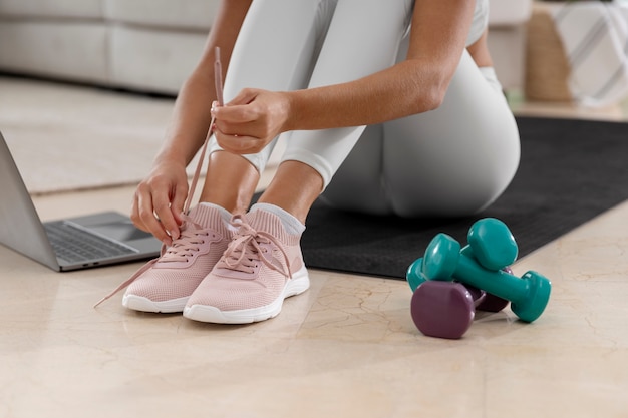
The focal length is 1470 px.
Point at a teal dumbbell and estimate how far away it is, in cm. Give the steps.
Location: (485, 278)
Edges: (425, 252), (547, 303)
Size in pixels = √((547 - 425)² + (303 - 252)²) = 132 px
Actual size ≈ 16.4 cm
Depth = focal length × actual size / size in pixels = 1470 × 16.4 / 132 = 182.6 cm
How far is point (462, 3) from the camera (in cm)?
194.3
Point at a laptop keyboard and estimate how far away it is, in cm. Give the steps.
Location: (81, 244)
Edges: (48, 236), (133, 253)
Size in pixels = √((133 - 48)² + (253 - 236)²) = 87 px
Actual size ≈ 13.3 cm
Depth = focal length × actual size / size in pixels = 1470 × 13.3 / 87 = 224.7 cm
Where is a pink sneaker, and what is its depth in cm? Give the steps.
Location: (179, 265)
Edges: (135, 310), (222, 219)
Size in pixels = √((222 - 135)² + (310 - 219)²) = 126 px
Actual size ≈ 16.3 cm
Depth = focal length × actual size / size in pixels = 1470 × 16.3 / 126 = 190.2 cm
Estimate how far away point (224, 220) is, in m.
1.939
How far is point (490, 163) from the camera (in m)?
2.253
